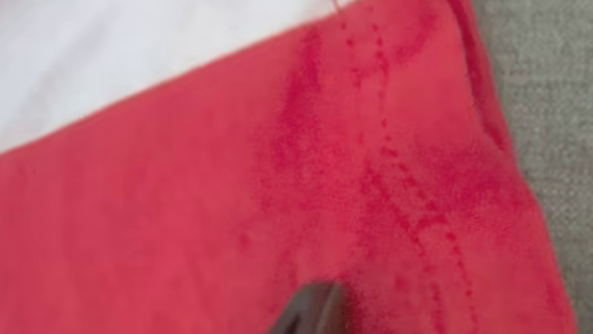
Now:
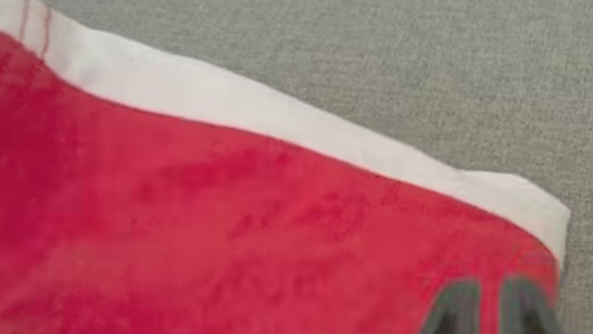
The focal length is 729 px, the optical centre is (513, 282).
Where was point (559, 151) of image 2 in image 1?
out of view
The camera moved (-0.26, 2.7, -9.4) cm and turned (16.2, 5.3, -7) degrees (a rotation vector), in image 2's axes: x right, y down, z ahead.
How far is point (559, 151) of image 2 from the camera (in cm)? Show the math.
Match in image 1: out of view, so can't triangulate
Depth: about 21.3 cm
